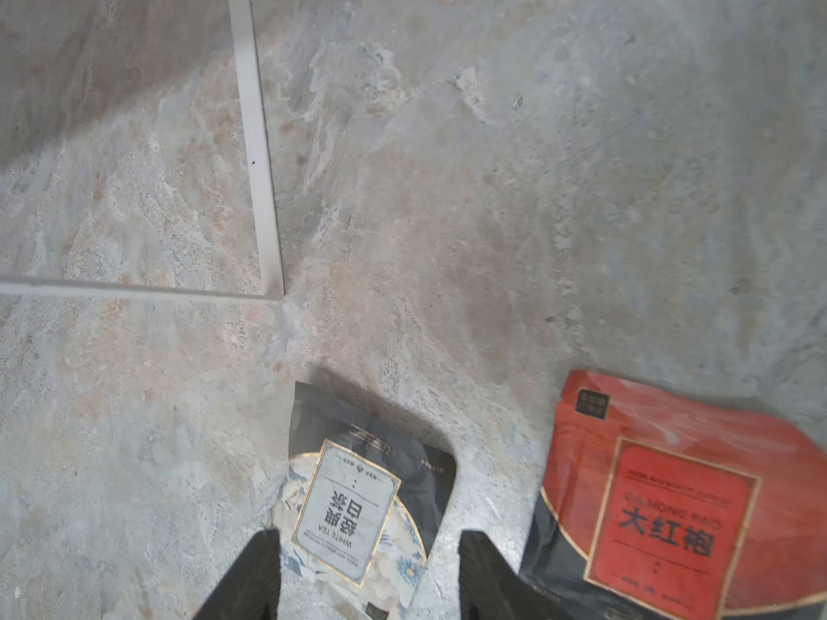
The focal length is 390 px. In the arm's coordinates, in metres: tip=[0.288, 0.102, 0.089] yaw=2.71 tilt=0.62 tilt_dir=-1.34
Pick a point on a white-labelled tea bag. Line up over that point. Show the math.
White-labelled tea bag: pixel (358, 516)
Spot straight below the gripper: (441, 457)
Gap right in the picture ≈ -0.038 m
Gap up in the picture ≈ -0.031 m
Picture right, in the arm's axes = (cos(yaw), sin(yaw)) = (cos(2.71), sin(2.71)) = (-0.908, 0.418)
Picture up, in the arm's axes = (-sin(yaw), cos(yaw)) = (-0.418, -0.908)
Move = gap right * picture right + gap up * picture up = -0.038 * (-0.908, 0.418) + (-0.031) * (-0.418, -0.908) = (0.047, 0.012) m
New position = tip + move = (0.288, 0.102) + (0.047, 0.012) = (0.335, 0.114) m
Length of the move = sqrt(0.047^2 + 0.012^2) = 0.049 m
Already lined up (within 0.02 m)? 0.049 >= 0.02, so no
